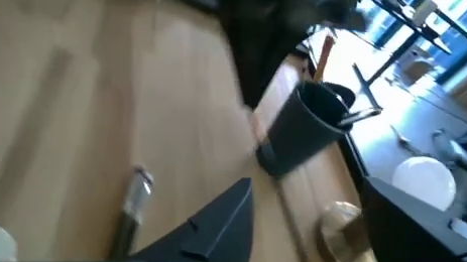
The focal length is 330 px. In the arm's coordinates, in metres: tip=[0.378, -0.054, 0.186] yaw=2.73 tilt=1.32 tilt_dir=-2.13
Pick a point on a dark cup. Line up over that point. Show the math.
Dark cup: at (304, 129)
Where the gripper would land: below the picture
Gap right in the picture: about 0.074 m
Gap up in the picture: about 0.203 m
Picture right, in the arm's axes = (cos(yaw), sin(yaw)) = (cos(2.73), sin(2.73)) = (-0.916, 0.400)
Picture up, in the arm's axes = (-sin(yaw), cos(yaw)) = (-0.400, -0.916)
Move = gap right * picture right + gap up * picture up = 0.074 * (-0.916, 0.400) + 0.203 * (-0.400, -0.916) = (-0.149, -0.156) m
New position = tip + move = (0.378, -0.054) + (-0.149, -0.156) = (0.229, -0.210) m
Distance to move = sqrt((-0.149)^2 + (-0.156)^2) = 0.216 m
Already lined up (within 0.02 m)? 0.216 >= 0.02, so no
